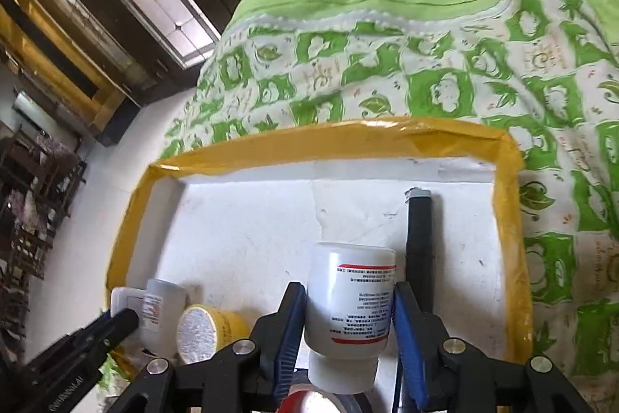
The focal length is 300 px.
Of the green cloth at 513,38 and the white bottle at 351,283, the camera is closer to the white bottle.
